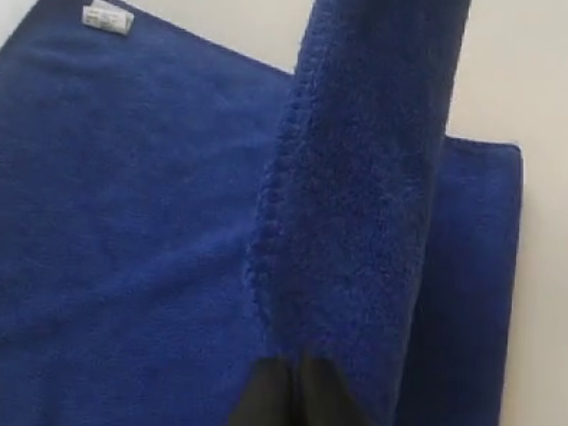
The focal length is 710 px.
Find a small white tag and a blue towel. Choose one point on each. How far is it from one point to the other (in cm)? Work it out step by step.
Small white tag: at (115, 22), depth ~ 41.3 cm
Blue towel: at (82, 246), depth ~ 34.8 cm
Gap across the image ~ 12.8 cm
Depth gap = 41.3 - 34.8 = 6.5 cm
Distance = sqrt(gap across the image**2 + depth gap**2) = sqrt(12.8**2 + 6.5**2) = 14.4 cm
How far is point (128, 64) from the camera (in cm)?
40.2
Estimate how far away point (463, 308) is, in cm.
39.0
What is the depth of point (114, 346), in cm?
33.0
